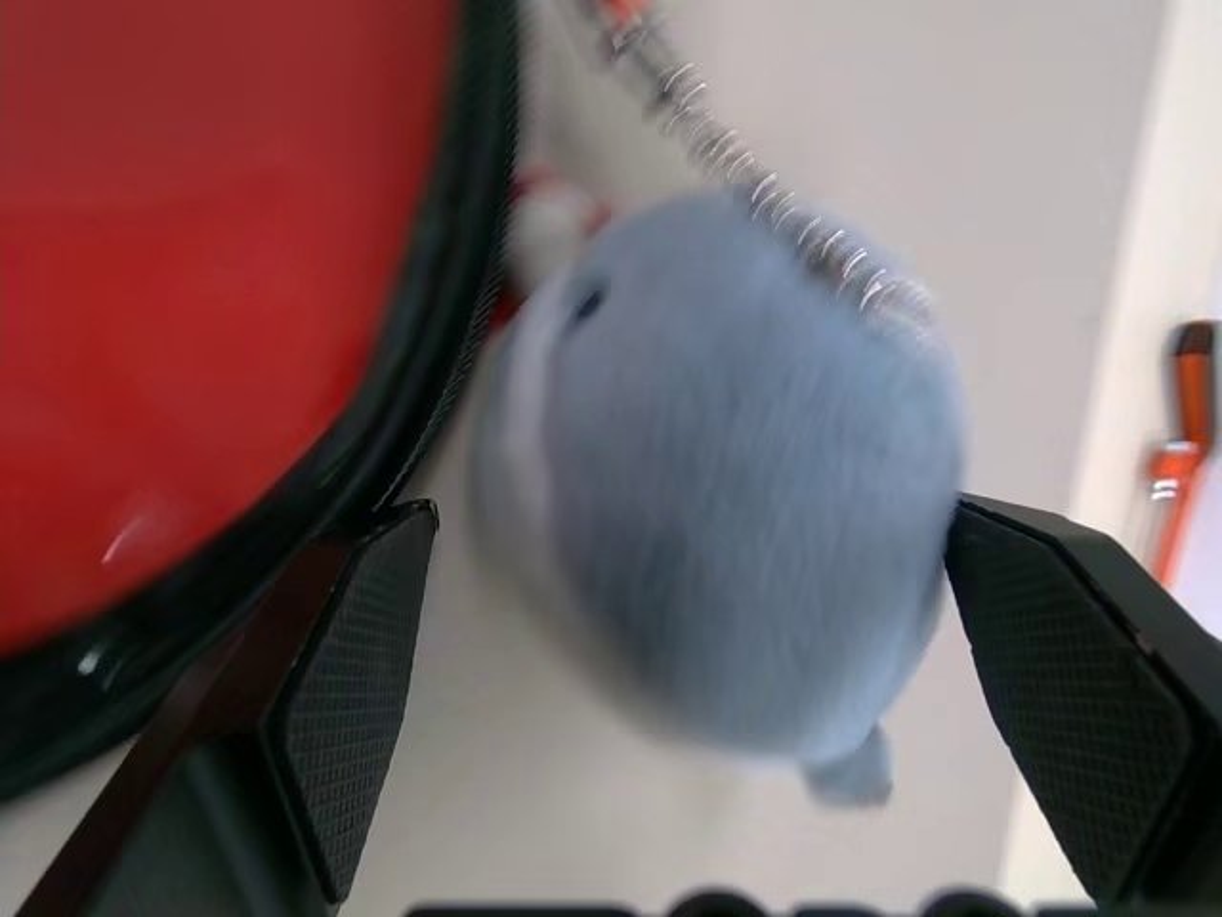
Q: Width across the grey-white plush toy, please. (in cm)
A: 6.2 centimeters
Q: So how far away from us is the grey-white plush toy in this picture (cm)?
A: 8.5 centimeters
